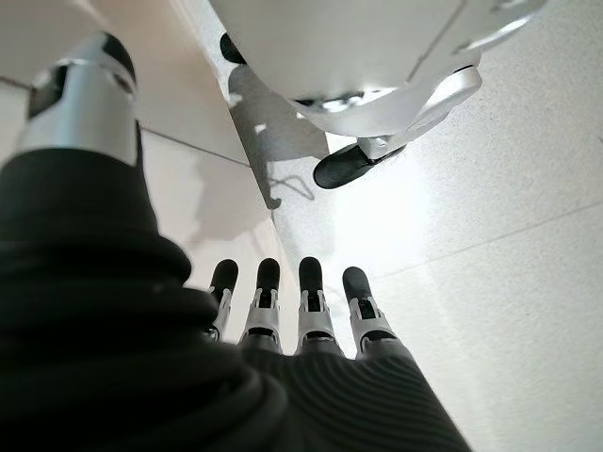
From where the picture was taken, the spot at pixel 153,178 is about 20.1 cm away.
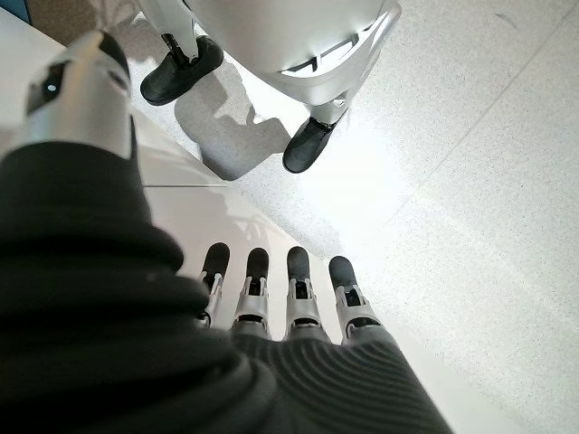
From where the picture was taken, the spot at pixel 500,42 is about 54.1 cm away.
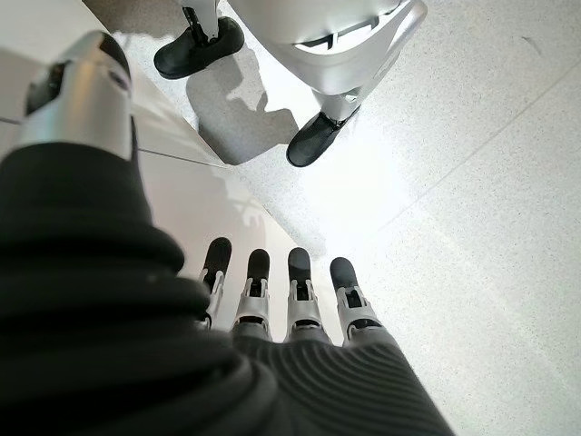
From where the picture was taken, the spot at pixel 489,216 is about 56.4 cm away.
